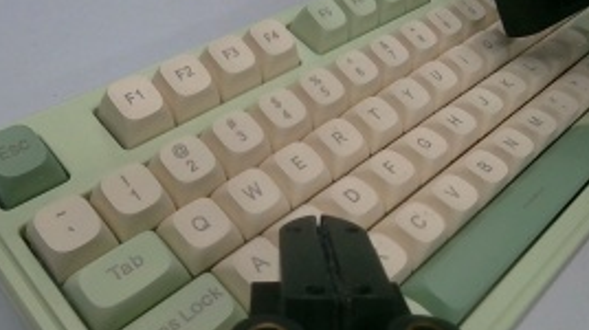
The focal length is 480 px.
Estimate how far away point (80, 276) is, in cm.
11.7
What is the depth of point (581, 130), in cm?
18.2
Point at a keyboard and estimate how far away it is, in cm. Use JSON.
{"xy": [365, 111], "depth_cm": 16.5}
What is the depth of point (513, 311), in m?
0.14
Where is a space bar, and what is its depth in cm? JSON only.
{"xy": [451, 284], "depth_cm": 13.4}
